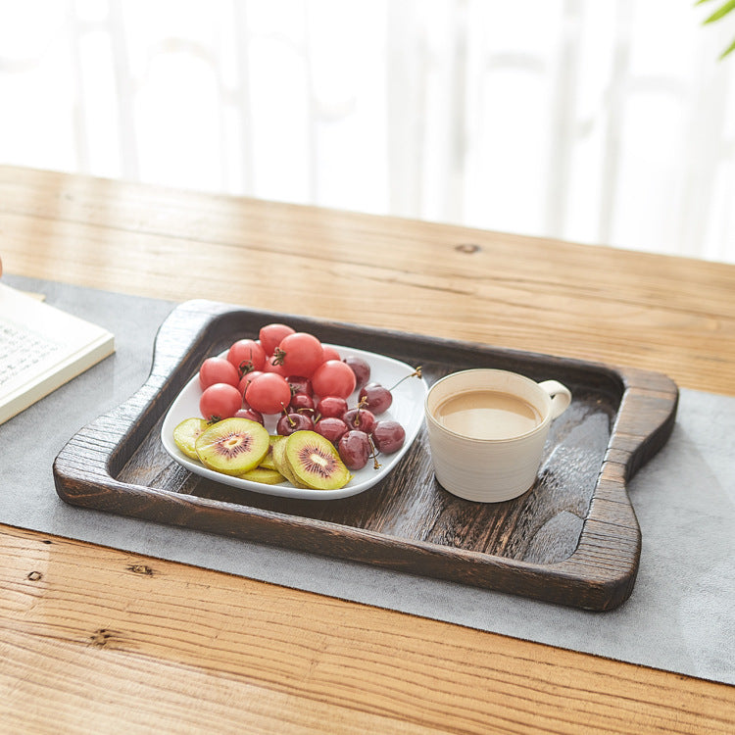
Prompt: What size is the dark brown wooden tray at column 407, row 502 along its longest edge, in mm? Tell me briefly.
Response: 366 mm.

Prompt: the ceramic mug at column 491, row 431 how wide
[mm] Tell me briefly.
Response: 89 mm

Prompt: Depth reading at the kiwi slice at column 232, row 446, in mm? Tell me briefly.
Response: Its depth is about 960 mm.

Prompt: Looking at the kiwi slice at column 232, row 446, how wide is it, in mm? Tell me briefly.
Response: Looks like 48 mm.

